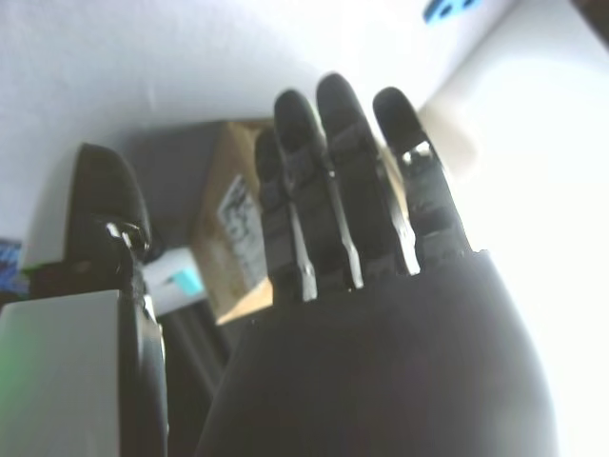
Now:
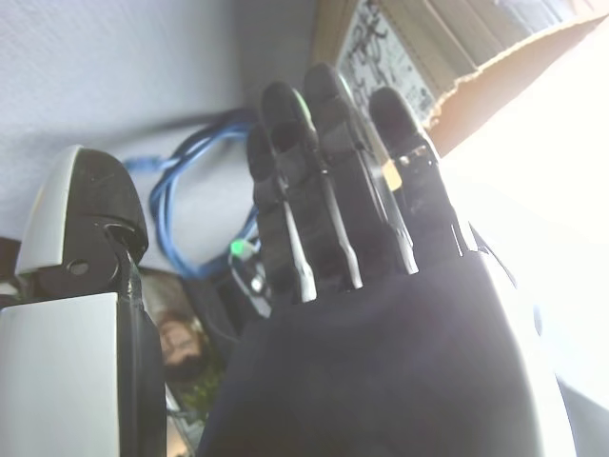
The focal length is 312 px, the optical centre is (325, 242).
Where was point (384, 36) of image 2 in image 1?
[250, 207]
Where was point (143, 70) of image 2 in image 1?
[30, 188]
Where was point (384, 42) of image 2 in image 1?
[250, 211]
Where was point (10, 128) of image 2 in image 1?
out of view
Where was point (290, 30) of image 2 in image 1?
[185, 176]
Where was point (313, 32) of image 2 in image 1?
[206, 179]
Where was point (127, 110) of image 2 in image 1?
[3, 214]
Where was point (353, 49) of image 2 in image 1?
[230, 205]
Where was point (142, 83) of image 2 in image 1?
[27, 196]
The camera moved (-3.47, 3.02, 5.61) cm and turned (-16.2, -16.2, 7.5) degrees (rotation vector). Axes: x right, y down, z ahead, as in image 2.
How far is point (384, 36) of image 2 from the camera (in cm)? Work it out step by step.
Match in image 1: (250, 207)
Lens distortion: small
With the camera's turn undone = (250, 207) rotated by (16.2, 16.2, -7.5) degrees = (328, 119)
Shift in y = 119 - 36 = 83 px
Pixels from centre = 119 - 242 = -123 px
Depth = (focal length * move down - pixels from centre * move ahead) / shift = (312 * 3.02 - (-123) * 5.61) / 83 = (942.24 - (-690.03)) / 83 = 1632.27 / 83 = 19.7 cm
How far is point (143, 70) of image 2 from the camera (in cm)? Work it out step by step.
Match in image 1: (30, 188)
Lens distortion: small
With the camera's turn undone = (30, 188) rotated by (16.2, 16.2, -7.5) degrees = (143, 141)
Shift in y = 141 - 70 = 71 px
Pixels from centre = 141 - 242 = -101 px
Depth = (focal length * move down - pixels from centre * move ahead) / shift = (312 * 3.02 - (-101) * 5.61) / 71 = (942.24 - (-566.61)) / 71 = 1508.85 / 71 = 21.3 cm
